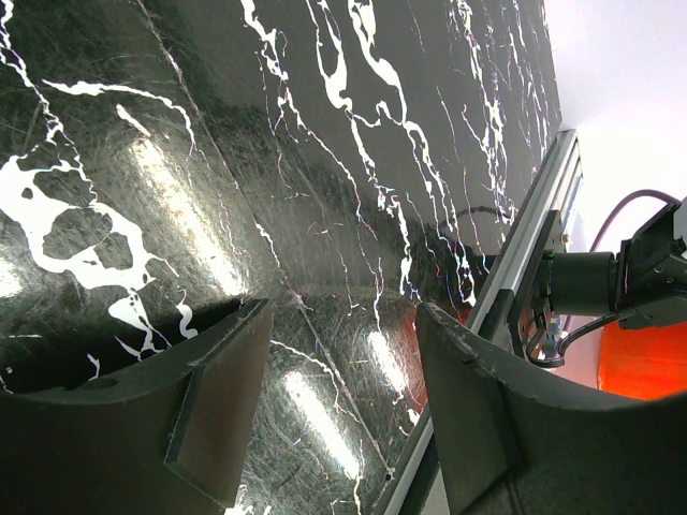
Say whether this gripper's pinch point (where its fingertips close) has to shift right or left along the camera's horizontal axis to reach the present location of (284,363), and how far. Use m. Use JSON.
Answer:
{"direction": "left", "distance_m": 0.021}

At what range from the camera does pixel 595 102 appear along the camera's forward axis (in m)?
0.575

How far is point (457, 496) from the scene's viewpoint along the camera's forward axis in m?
0.100

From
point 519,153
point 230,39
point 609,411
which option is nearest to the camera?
point 609,411

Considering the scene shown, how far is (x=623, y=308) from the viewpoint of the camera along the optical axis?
1.176 ft

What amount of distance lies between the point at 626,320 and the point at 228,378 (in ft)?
1.213

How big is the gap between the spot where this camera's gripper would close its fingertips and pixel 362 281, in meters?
0.054

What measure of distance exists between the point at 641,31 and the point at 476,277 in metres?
0.436

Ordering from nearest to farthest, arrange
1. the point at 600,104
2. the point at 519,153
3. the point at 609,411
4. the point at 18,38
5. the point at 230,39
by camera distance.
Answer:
the point at 609,411
the point at 18,38
the point at 230,39
the point at 519,153
the point at 600,104

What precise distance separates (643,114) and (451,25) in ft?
1.409

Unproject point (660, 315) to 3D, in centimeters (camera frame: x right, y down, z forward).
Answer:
(25.8, 4.5, 33.8)

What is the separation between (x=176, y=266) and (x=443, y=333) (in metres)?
0.082

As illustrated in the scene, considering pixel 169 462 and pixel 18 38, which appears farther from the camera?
pixel 18 38

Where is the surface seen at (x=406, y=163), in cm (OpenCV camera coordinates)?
(3.5, -5.5, 23.7)

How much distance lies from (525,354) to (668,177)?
0.448m

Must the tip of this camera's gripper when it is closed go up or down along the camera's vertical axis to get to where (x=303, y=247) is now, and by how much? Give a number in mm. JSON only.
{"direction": "up", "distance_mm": 25}

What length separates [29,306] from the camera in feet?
0.325

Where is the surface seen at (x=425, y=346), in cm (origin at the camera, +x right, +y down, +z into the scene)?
(2.7, 2.8, 14.0)

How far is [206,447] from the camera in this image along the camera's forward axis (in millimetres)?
92

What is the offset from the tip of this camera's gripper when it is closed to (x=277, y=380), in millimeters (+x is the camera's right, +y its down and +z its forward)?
(-24, 26, 10)

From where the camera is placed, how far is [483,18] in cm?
33.5

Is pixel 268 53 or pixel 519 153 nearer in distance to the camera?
pixel 268 53

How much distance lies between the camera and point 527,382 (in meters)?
0.080

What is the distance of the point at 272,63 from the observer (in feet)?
0.525

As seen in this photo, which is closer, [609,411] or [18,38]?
[609,411]

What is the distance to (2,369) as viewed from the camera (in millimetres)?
95

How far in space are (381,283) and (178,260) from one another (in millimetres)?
111
